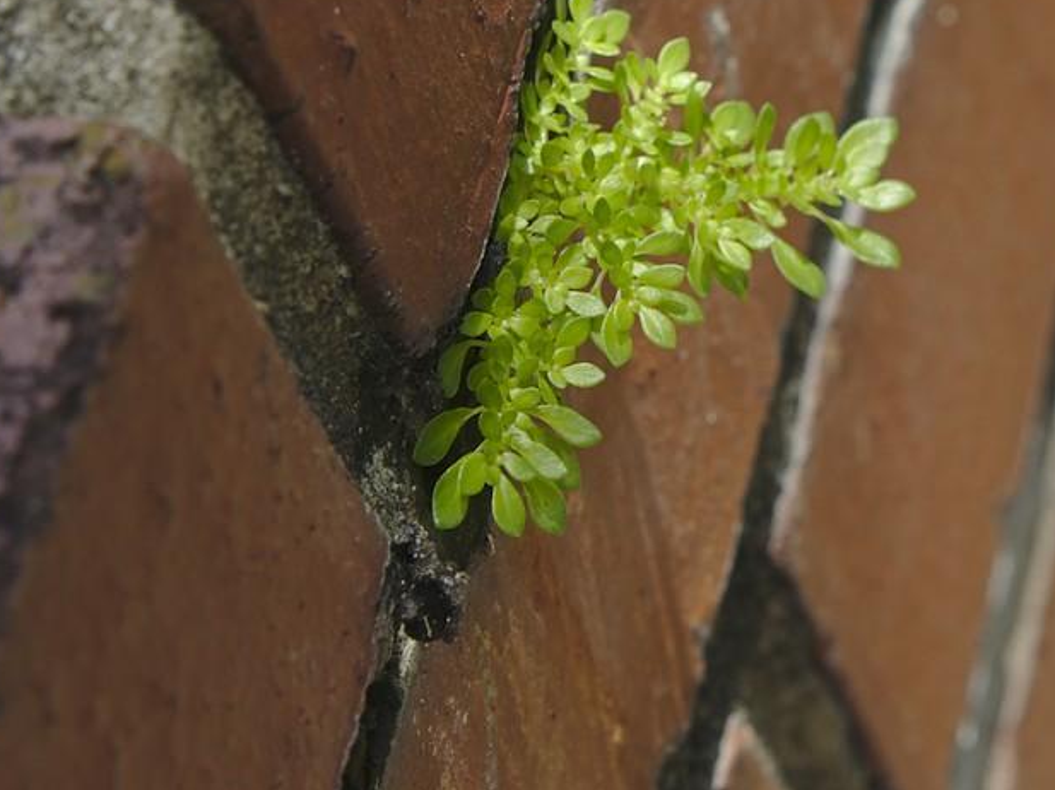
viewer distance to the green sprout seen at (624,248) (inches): 12.4
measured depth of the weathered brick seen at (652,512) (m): 0.334
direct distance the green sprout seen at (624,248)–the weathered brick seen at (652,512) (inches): 1.1
